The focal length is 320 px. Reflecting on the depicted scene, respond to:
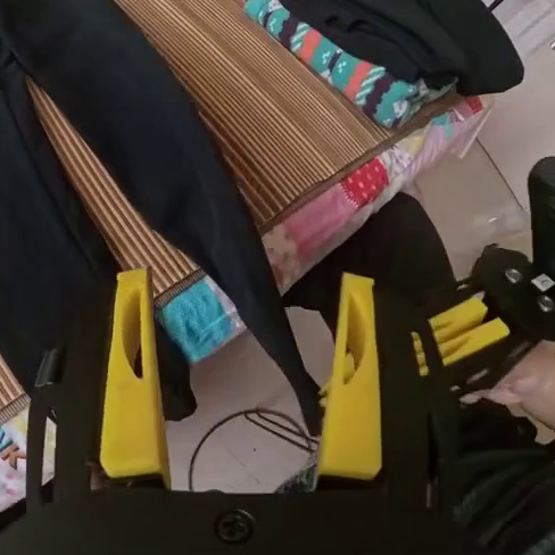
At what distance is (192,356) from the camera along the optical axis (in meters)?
0.33

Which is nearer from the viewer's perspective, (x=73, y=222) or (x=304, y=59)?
(x=73, y=222)

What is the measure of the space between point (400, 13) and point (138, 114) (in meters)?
0.46

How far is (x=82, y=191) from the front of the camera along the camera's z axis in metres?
0.31

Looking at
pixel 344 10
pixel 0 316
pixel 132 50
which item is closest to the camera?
pixel 0 316

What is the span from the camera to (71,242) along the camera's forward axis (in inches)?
11.09

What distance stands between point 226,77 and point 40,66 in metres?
0.28

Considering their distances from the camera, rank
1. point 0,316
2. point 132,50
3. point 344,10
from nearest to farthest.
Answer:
point 0,316, point 132,50, point 344,10

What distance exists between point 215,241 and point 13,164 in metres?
0.25

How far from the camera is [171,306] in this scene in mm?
313

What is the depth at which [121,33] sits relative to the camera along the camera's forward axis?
0.33 meters

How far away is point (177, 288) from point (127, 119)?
0.692 ft

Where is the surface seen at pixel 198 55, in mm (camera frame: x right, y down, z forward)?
(-118, -352, 426)

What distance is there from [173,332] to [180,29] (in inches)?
19.44

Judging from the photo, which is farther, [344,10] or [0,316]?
[344,10]

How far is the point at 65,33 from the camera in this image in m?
0.31

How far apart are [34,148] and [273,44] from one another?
450 millimetres

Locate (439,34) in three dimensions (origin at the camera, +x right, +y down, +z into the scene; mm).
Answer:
(276, -395, 403)

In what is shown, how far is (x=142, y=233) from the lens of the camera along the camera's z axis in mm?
321

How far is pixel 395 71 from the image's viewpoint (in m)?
0.47

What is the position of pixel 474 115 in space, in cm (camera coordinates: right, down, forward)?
(61.1, -48.7, 80.9)

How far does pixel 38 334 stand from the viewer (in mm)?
246

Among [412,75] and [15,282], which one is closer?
[15,282]
